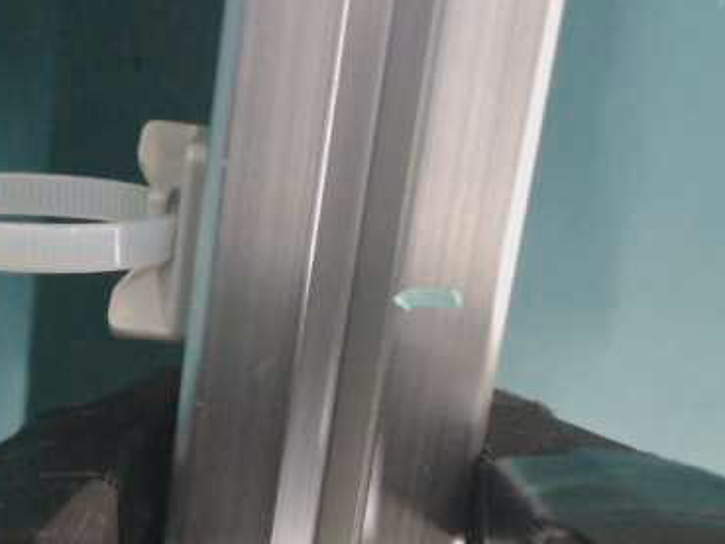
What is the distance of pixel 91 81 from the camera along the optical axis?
0.161 m

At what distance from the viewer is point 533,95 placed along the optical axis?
11.3cm

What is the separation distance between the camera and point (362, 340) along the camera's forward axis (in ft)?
0.378

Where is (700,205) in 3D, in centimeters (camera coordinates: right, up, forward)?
(4.6, 0.9, 17.4)

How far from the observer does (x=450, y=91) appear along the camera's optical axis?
112 mm

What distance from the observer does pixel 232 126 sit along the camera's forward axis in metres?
0.111

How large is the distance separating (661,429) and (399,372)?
0.077m

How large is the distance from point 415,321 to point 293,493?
20 mm

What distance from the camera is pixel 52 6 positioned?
0.524 ft

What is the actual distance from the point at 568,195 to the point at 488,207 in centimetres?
6.1

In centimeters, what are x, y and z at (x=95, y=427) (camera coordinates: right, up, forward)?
(-2.6, -1.5, 11.9)

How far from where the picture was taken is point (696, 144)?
0.566 ft

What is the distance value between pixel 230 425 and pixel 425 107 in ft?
0.111

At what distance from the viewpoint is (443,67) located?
0.111m

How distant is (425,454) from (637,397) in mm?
71

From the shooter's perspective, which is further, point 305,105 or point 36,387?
point 36,387

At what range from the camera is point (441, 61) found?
111 mm

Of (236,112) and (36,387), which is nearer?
(236,112)

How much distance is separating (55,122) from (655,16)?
8.0 centimetres

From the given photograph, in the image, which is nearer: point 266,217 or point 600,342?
point 266,217

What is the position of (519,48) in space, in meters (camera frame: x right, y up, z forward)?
(0.014, 0.020, 0.112)
